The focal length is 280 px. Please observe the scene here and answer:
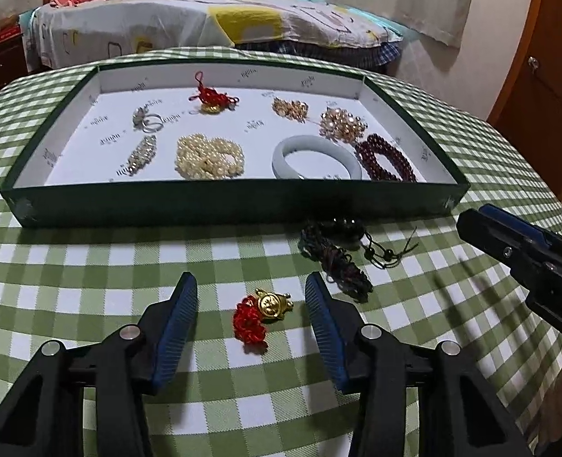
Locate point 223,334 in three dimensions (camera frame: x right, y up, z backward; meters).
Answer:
(-0.025, -0.049, -0.120)

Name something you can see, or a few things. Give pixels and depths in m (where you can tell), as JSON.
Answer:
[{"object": "red-and-gold charm", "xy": [263, 314], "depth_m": 0.125}, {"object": "dark cord bracelet", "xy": [337, 258]}, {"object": "checked tablecloth", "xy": [27, 280], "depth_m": 0.104}]

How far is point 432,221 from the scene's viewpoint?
20.3 centimetres

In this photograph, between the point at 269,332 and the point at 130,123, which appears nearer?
the point at 269,332

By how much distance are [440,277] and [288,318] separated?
0.112 meters

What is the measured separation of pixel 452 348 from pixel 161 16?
28.03 inches

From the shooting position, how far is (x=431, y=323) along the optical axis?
0.142 metres

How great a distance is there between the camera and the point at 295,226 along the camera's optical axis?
170mm

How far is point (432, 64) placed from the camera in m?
1.296

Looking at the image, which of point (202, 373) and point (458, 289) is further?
point (458, 289)

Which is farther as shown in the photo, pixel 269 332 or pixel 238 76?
pixel 238 76

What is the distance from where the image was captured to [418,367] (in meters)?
0.070

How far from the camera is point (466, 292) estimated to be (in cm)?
16.2

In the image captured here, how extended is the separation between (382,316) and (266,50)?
0.634m

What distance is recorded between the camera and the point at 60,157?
0.544ft

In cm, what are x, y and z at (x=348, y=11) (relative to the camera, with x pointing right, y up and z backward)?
(44.3, 126.9, -124.2)

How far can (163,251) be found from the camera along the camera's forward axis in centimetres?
14.0

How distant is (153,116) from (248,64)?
128 mm
